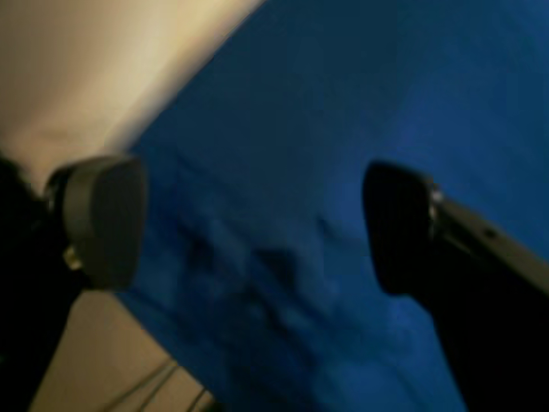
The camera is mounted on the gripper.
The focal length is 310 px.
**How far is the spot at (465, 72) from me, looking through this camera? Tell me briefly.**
Roughly 0.225 m from the viewpoint.

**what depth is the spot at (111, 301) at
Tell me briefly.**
Estimated at 0.299 m.

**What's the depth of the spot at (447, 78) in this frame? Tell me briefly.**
0.227 m or so.

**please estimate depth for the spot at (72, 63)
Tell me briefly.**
Maybe 0.330 m.

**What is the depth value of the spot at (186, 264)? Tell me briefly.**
0.275 m, roughly.

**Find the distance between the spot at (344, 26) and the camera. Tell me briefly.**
Roughly 0.250 m.

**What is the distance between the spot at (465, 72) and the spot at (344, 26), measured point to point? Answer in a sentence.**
It's about 0.094 m.

